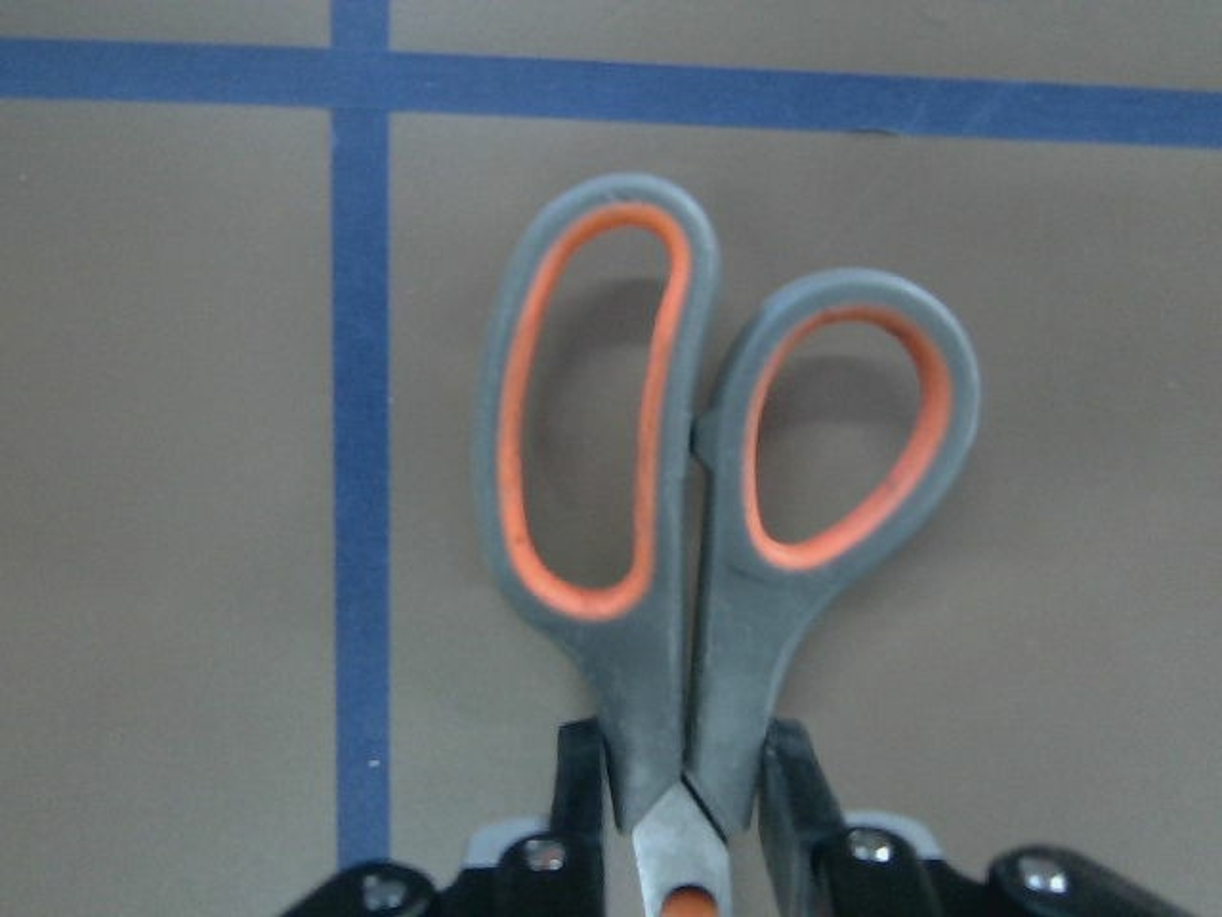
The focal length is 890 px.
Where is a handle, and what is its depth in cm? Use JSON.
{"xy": [621, 629], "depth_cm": 14.4}
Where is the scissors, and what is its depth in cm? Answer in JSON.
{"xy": [684, 726], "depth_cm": 14.9}
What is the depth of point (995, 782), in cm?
17.5
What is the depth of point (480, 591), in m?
0.17
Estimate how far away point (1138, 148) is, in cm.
16.1
